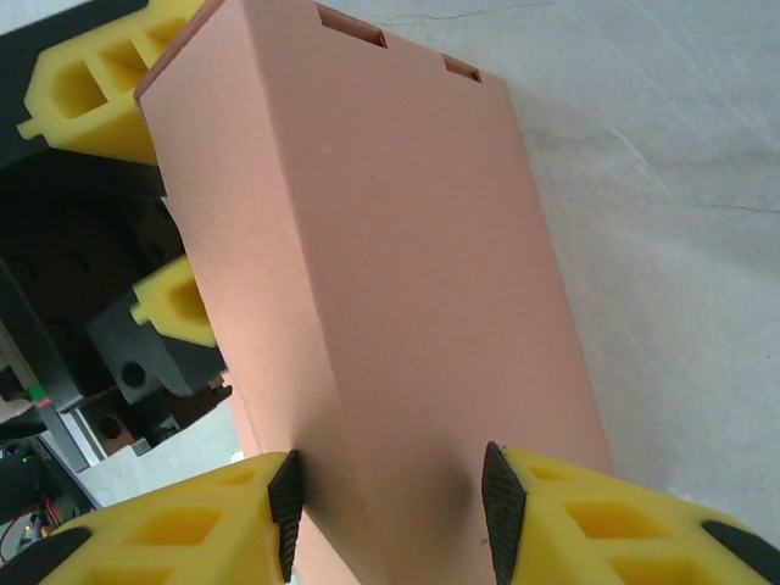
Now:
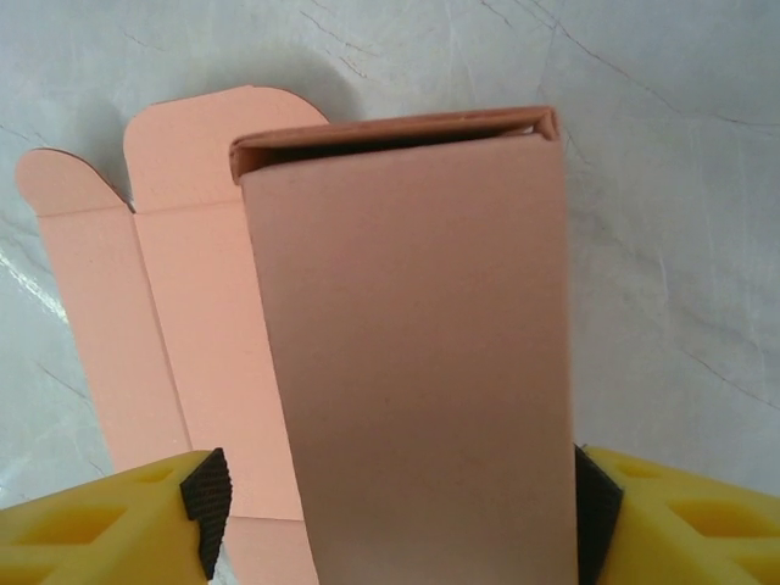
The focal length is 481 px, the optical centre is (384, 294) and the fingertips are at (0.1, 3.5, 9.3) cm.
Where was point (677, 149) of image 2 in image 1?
[564, 28]
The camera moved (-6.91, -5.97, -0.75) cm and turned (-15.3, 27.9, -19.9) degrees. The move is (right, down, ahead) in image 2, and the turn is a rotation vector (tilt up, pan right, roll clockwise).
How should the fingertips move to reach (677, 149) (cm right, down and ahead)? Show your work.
Match in image 1: (564, 28)
Lens distortion: small
With the camera's turn undone = (564, 28) rotated by (15.3, -27.9, 19.9) degrees = (442, -80)
Disparity in x = 442 - 677 = -235 px
Pixels from centre = 442 - 384 = 58 px
Depth = (focal length × move right - pixels from centre × move ahead) / disparity = (481 × (-6.91) - 58 × (-0.75)) / (-235) = (-3323.71 - (-43.5)) / (-235) = -3280.21 / (-235) = 14.0 cm
Right of the camera = (x - centre x) × depth / focal length = (677 - 384) × 14.0 / 481 = 8.5 cm
Down from the camera = (y - centre y) × depth / focal length = (149 - 294) × 14.0 / 481 = -4.2 cm
Offset = (right, down, depth) - fingertips = (8.5, -4.2, 14.0) - (0.1, 3.5, 9.3) = (8.4, -7.7, 4.7) cm
Between the fingers? no
